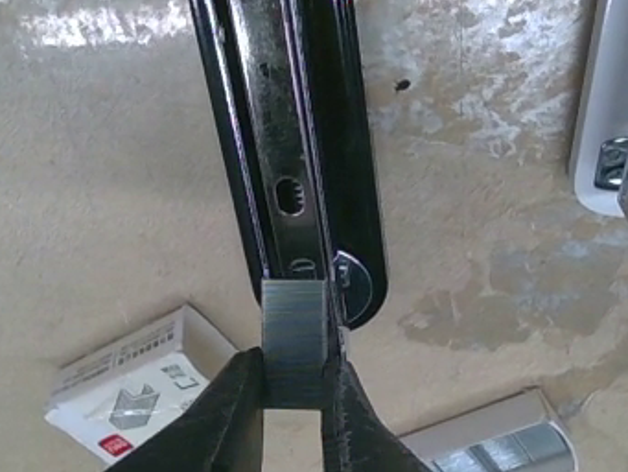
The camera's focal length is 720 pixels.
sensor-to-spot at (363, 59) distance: 160 millimetres
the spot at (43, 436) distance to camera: 247 millimetres
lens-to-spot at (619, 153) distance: 160 millimetres
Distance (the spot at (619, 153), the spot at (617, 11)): 32 millimetres
